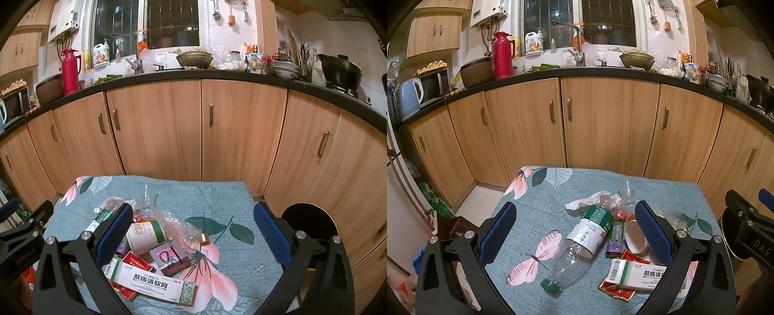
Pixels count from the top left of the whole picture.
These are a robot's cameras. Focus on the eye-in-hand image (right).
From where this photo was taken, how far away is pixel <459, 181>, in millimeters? 900 mm.
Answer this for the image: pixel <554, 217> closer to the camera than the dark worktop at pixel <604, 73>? Yes.
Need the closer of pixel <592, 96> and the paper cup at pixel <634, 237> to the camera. The paper cup at pixel <634, 237>.
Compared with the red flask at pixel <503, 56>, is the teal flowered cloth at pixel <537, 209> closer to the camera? Yes.
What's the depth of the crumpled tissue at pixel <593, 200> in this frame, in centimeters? 30.2 cm.
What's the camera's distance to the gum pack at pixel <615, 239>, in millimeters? 261 mm.
